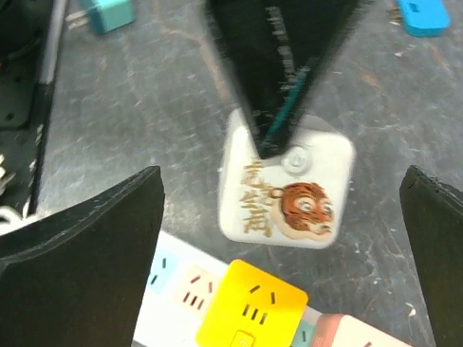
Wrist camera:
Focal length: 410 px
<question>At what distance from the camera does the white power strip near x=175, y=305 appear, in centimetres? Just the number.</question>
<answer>31.6</answer>
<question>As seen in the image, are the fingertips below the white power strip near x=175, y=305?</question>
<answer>no</answer>
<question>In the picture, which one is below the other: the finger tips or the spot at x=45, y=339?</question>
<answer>the spot at x=45, y=339</answer>
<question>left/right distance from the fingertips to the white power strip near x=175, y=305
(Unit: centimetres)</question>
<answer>left by 8.5</answer>
